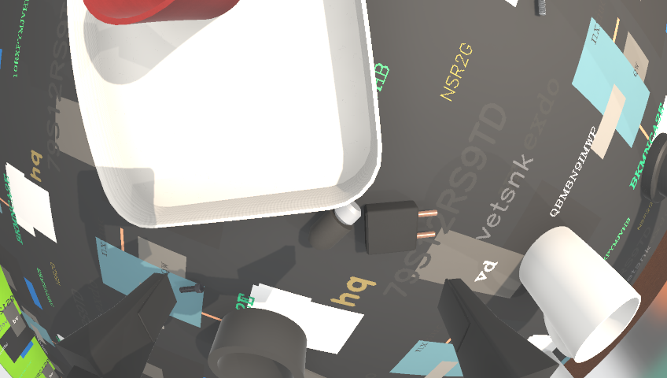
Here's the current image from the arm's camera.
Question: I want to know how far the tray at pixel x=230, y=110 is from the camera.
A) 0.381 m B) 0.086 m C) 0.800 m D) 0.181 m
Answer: D

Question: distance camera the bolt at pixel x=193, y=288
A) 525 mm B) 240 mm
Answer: B

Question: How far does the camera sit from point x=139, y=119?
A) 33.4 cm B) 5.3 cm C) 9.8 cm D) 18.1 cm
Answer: D

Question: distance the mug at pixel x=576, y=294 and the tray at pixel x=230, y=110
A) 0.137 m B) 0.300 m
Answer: B

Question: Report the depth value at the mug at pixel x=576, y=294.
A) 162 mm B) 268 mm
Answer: A

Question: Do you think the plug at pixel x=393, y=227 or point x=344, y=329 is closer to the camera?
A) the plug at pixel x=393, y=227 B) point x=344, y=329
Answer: A

